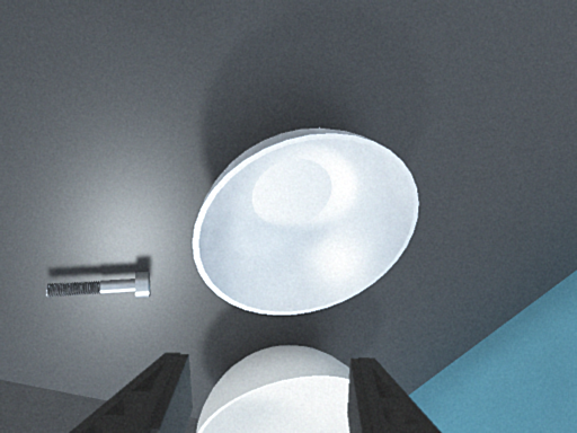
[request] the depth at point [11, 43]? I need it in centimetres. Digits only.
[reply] 23.1
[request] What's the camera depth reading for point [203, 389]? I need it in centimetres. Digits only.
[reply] 45.4
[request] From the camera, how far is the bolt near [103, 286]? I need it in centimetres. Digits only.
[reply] 32.6
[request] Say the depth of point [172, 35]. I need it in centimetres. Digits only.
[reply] 24.7
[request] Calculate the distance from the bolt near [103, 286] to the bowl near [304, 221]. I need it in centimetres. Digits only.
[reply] 15.2
